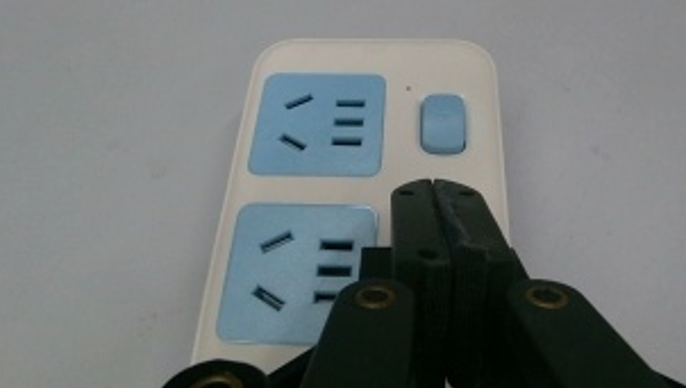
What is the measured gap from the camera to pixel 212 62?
191mm

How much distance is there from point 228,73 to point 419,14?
7.5 cm

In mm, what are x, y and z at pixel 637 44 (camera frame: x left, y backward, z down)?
(-107, -171, -55)

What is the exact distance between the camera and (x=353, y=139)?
0.13 metres

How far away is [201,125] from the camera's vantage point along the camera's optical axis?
0.18 metres

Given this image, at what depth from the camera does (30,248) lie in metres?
0.16

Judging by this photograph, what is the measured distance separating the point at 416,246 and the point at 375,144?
5.4cm

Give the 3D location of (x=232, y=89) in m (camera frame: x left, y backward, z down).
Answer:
(0.038, -0.183, -0.037)

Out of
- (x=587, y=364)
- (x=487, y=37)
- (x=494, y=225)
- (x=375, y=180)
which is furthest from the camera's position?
(x=487, y=37)

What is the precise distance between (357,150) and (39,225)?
10.6cm

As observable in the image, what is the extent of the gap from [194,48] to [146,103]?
0.093 ft

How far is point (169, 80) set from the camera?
18.9 centimetres

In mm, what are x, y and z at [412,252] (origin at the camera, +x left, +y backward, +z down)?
(-12, -81, 10)

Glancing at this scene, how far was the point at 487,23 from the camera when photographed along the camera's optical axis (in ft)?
0.60

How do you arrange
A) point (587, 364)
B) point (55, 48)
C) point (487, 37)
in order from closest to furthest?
1. point (587, 364)
2. point (487, 37)
3. point (55, 48)

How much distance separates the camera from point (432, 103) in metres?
0.13

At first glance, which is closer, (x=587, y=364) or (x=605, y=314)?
(x=587, y=364)

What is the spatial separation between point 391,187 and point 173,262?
0.07m

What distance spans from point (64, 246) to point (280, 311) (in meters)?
0.09

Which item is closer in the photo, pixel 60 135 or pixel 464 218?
pixel 464 218

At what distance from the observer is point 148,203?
6.47 inches

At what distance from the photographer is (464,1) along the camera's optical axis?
190mm

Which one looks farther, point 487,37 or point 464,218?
point 487,37
